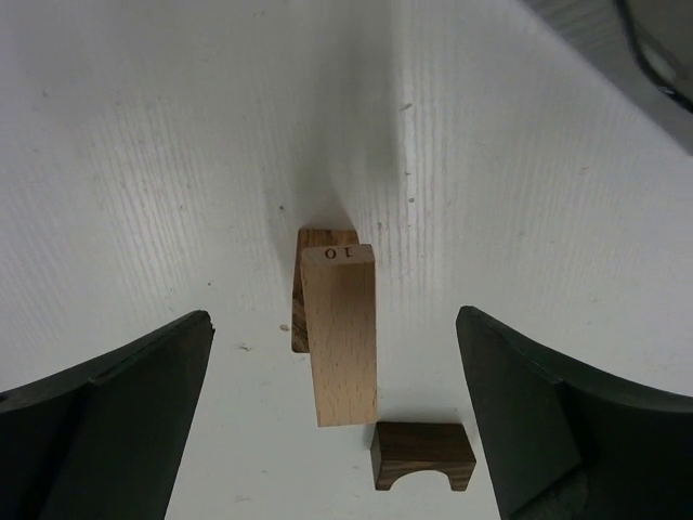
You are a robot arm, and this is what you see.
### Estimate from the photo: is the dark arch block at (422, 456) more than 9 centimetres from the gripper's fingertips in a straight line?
yep

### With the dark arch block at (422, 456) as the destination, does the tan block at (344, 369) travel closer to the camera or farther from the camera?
farther

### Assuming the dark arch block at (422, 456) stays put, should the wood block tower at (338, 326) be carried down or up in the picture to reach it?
down

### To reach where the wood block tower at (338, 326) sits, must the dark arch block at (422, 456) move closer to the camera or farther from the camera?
closer

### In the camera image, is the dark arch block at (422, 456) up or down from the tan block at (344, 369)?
down

